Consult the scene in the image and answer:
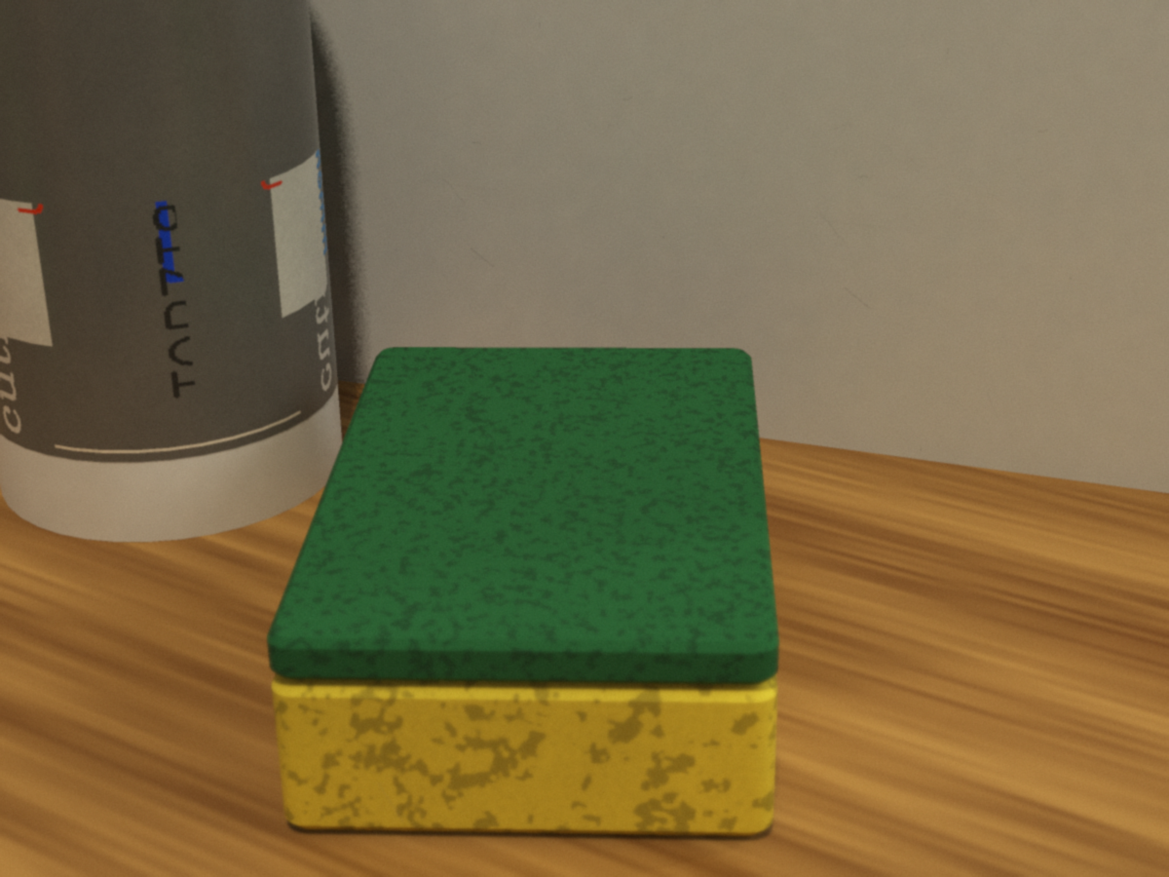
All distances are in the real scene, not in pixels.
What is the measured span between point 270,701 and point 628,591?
0.208 feet

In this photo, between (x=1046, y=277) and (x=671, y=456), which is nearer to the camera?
(x=671, y=456)

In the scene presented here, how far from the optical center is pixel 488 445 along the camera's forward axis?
27.7 cm

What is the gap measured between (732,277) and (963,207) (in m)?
0.045

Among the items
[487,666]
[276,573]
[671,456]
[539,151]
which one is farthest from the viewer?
[539,151]

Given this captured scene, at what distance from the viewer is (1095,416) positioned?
0.324 meters

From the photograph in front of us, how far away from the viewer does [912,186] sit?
0.319m

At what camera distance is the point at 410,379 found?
0.301m

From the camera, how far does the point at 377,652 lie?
0.226 m

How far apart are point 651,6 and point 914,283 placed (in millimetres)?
67

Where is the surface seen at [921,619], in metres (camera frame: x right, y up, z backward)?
(0.052, -0.028, -0.287)

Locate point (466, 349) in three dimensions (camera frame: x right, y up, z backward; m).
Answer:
(-0.020, 0.015, -0.313)

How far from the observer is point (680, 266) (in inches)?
13.40

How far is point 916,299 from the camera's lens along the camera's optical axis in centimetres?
32.7

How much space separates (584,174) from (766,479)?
0.214ft

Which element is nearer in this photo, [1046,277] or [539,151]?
[1046,277]

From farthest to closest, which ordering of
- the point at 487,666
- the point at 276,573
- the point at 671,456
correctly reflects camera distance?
the point at 276,573
the point at 671,456
the point at 487,666

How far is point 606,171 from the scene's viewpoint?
1.109ft

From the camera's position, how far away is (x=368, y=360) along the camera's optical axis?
1.223 feet

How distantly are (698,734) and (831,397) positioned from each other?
0.406 ft

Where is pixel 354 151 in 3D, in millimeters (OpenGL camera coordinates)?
(-44, 55, -355)

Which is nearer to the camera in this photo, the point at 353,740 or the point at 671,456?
the point at 353,740

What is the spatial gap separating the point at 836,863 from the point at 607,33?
0.160 m
